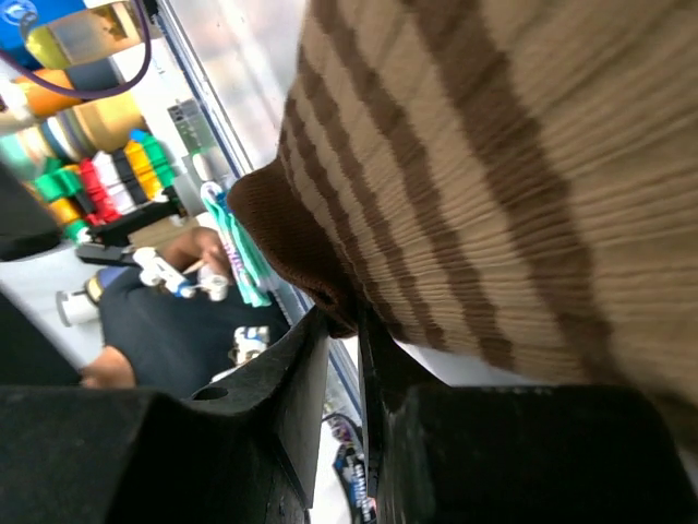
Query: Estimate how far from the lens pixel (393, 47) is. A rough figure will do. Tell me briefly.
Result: Roughly 64 mm from the viewpoint.
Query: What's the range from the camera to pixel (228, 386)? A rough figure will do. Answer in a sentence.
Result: That's 79 mm.
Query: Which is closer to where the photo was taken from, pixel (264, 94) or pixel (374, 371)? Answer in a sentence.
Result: Pixel (374, 371) is closer to the camera.
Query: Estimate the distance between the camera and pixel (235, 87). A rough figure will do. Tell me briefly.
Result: 223 mm from the camera.
